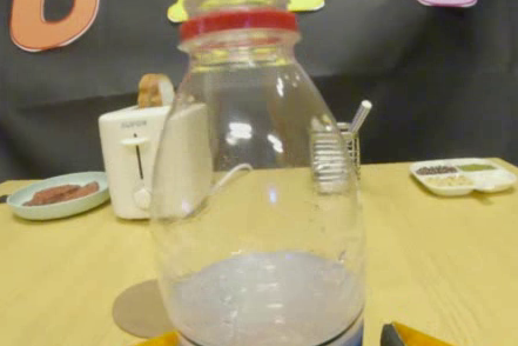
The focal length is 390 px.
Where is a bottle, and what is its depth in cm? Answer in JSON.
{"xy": [257, 230], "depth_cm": 9.6}
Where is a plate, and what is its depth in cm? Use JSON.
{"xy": [33, 212], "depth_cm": 45.8}
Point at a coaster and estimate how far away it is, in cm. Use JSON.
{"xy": [142, 318], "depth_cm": 24.7}
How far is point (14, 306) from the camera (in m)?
0.255
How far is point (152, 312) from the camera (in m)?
0.256
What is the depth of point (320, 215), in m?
0.101
